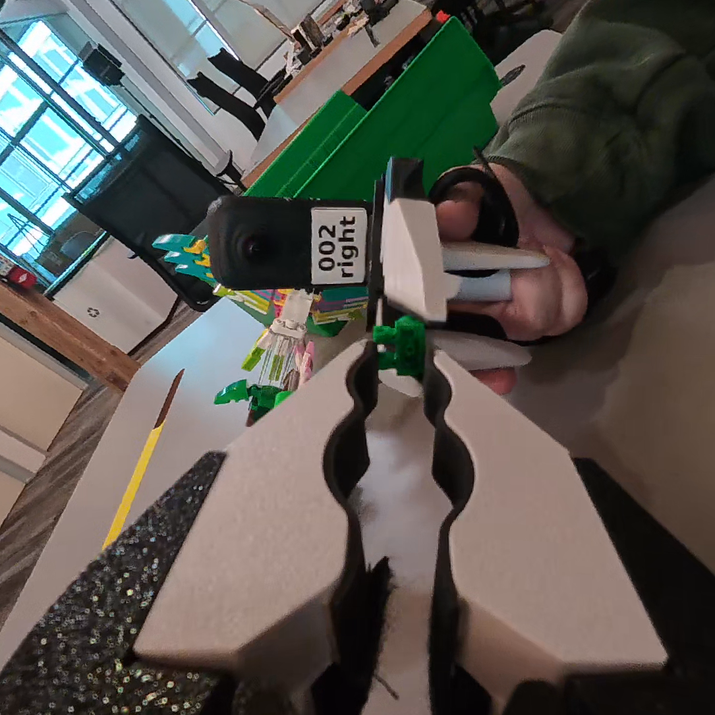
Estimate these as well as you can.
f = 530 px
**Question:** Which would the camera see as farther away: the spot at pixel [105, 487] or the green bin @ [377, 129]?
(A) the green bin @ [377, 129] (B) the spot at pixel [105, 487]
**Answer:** B

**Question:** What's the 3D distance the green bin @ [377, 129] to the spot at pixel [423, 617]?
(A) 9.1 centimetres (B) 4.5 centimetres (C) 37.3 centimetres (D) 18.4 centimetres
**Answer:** C

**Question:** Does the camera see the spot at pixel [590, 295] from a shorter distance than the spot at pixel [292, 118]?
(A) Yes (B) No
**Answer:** A

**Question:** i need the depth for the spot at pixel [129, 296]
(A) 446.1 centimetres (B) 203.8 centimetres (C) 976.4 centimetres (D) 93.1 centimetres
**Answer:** A

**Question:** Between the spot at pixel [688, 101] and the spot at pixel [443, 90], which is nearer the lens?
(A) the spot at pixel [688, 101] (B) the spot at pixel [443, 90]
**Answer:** A

